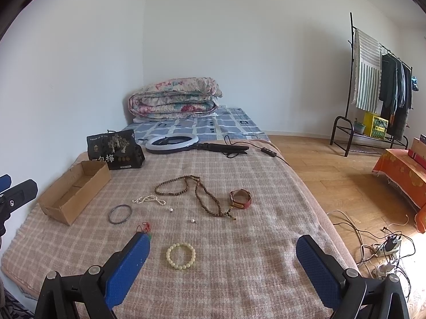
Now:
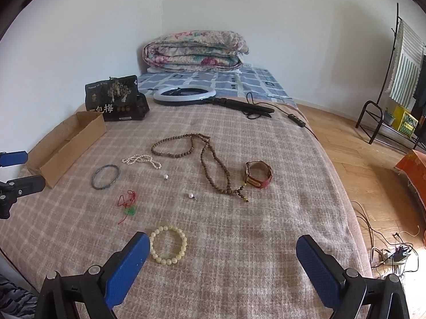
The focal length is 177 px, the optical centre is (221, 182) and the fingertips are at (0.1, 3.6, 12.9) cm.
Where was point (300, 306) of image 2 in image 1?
[290, 285]
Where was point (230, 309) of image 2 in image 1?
[235, 293]
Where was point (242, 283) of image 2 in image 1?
[240, 273]
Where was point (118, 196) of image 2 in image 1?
[135, 227]
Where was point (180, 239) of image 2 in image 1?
[190, 251]
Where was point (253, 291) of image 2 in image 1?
[250, 278]
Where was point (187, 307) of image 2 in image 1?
[203, 297]
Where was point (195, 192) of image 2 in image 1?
[195, 218]
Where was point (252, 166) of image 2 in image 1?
[235, 194]
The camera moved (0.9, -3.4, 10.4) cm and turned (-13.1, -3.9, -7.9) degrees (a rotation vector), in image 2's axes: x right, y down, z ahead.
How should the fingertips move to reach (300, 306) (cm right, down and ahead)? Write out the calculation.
Same point in image 1: (290, 285)
Lens distortion: too large to triangulate
Estimated depth ~ 17.7 cm
Right of the camera ~ 10.7 cm
Down from the camera ~ 16.7 cm
From the fingertips = (right, down, depth) - fingertips = (10.7, 16.7, 17.7) - (0.1, 3.6, 12.9) = (10.6, 13.1, 4.8) cm
Between the fingers? no
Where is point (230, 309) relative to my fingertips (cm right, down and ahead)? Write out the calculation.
Same point in image 1: (235, 293)
Lens distortion: too large to triangulate
Estimated depth ~ 17.7 cm
Right of the camera ~ 1.1 cm
Down from the camera ~ 15.8 cm
From the fingertips = (right, down, depth) - fingertips = (1.1, 15.8, 17.7) - (0.1, 3.6, 12.9) = (1.0, 12.2, 4.8) cm
Between the fingers? no
